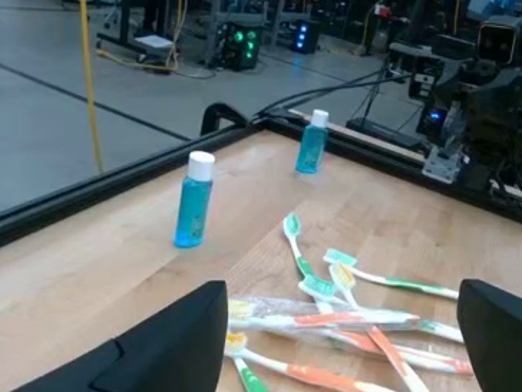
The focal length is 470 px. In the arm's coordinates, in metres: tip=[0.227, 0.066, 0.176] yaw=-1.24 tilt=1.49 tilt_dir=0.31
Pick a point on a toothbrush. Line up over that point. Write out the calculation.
Toothbrush: at (369, 391)
Where the gripper would land: below the picture
Error right in the picture: about 0.082 m
Error up in the picture: about 0.155 m
Picture right, in the arm's axes = (cos(yaw), sin(yaw)) = (cos(-1.24), sin(-1.24)) = (0.325, -0.946)
Picture up, in the arm's axes = (-sin(yaw), cos(yaw)) = (0.946, 0.325)
Move = error right * picture right + error up * picture up = 0.082 * (0.325, -0.946) + 0.155 * (0.946, 0.325) = (0.173, -0.027) m
New position = tip + move = (0.227, 0.066) + (0.173, -0.027) = (0.400, 0.039) m
Length of the move = sqrt(0.173^2 + (-0.027)^2) = 0.175 m
Lined up before moving (within 0.02 m)? 0.175 >= 0.02, so no
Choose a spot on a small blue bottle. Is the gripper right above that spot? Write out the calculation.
Small blue bottle: at (197, 183)
Where the gripper would land: below the picture
Error right in the picture: about -0.079 m
Error up in the picture: about 0.298 m
Picture right, in the arm's axes = (cos(yaw), sin(yaw)) = (cos(-1.24), sin(-1.24)) = (0.325, -0.946)
Picture up, in the arm's axes = (-sin(yaw), cos(yaw)) = (0.946, 0.325)
Move = error right * picture right + error up * picture up = -0.079 * (0.325, -0.946) + 0.298 * (0.946, 0.325) = (0.256, 0.172) m
New position = tip + move = (0.227, 0.066) + (0.256, 0.172) = (0.483, 0.238) m
Length of the move = sqrt(0.256^2 + 0.172^2) = 0.308 m
Lined up (within 0.02 m)? 0.308 >= 0.02, so no
